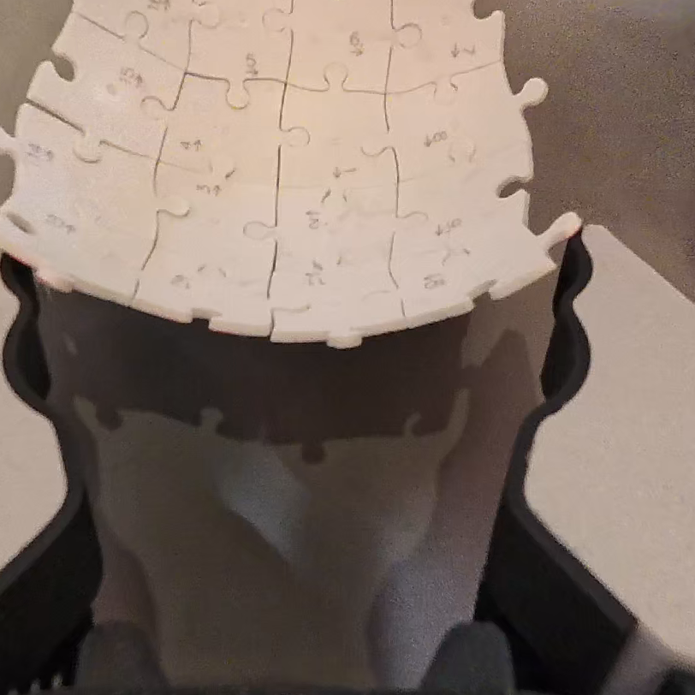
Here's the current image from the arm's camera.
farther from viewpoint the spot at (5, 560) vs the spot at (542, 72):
the spot at (542, 72)
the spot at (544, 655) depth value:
8 centimetres
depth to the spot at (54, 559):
7 centimetres
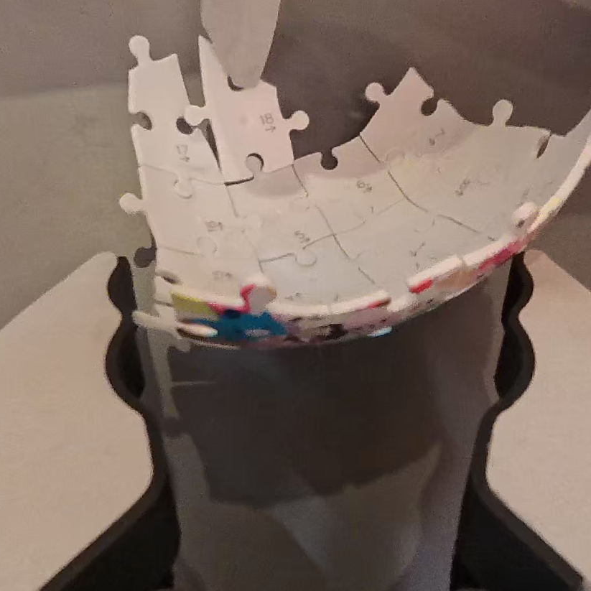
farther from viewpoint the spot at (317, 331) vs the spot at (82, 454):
the spot at (317, 331)
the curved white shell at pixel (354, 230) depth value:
16 centimetres
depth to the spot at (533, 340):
9 centimetres
